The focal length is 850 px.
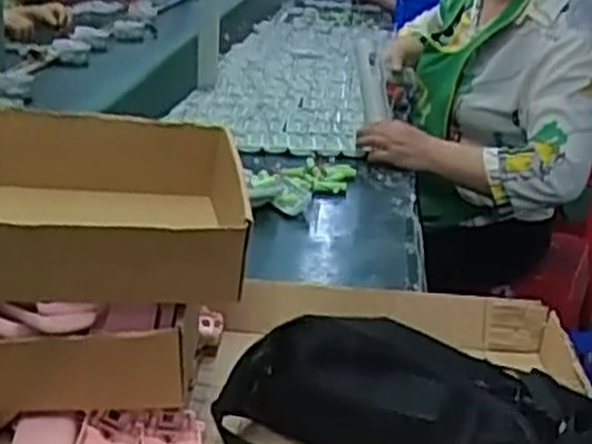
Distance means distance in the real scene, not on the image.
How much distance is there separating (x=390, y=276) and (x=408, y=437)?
42.8cm

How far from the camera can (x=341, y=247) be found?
1.08 metres

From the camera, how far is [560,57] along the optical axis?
125.6cm

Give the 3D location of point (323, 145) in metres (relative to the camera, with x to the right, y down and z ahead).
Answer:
(0.048, -0.135, 1.492)

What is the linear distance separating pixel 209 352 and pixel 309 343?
197 mm

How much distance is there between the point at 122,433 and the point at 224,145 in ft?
0.82

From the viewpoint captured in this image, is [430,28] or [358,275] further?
[430,28]

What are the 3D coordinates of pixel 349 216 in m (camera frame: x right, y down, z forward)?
(0.075, -0.008, 1.179)

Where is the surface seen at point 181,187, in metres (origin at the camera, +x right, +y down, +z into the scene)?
(-0.100, -0.030, 0.753)

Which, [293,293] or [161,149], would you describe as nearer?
[161,149]

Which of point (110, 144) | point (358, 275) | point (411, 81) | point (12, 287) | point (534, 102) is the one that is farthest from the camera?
point (411, 81)

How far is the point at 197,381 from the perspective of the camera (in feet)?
2.51

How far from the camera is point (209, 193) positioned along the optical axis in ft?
2.49

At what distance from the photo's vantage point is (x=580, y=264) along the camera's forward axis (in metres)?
1.74

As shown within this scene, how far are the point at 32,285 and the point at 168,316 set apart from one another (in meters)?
0.10

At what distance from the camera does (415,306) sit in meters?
0.83

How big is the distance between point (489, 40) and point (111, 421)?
0.92m

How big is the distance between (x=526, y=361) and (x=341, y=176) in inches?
22.47

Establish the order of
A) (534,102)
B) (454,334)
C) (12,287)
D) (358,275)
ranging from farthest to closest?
(534,102) → (358,275) → (454,334) → (12,287)

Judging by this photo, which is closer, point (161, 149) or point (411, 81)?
point (161, 149)

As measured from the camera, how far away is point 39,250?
574mm

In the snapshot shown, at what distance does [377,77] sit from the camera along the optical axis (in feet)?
5.17

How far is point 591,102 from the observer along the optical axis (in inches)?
50.31
